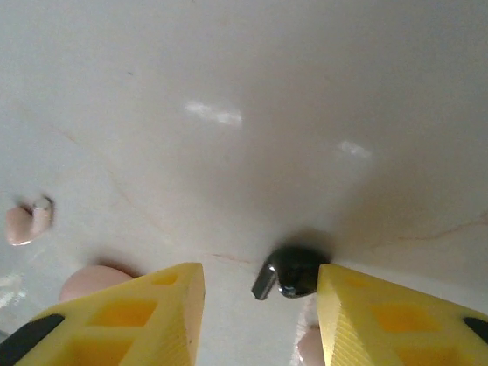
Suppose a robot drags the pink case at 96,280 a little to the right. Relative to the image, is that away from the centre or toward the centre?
Toward the centre
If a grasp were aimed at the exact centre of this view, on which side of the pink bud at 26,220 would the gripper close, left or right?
Right
